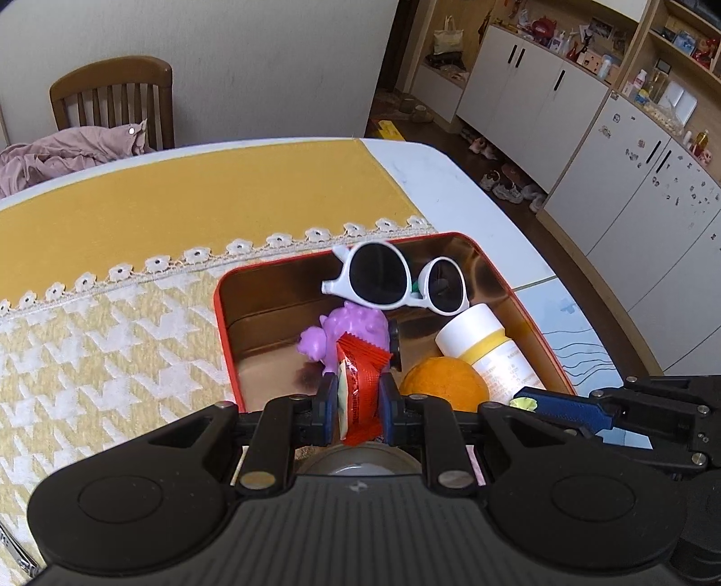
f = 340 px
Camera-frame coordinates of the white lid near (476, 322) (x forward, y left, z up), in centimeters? 20.7, -7.6, -1.4
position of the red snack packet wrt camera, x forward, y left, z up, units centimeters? 14.5, -0.2, -2.6
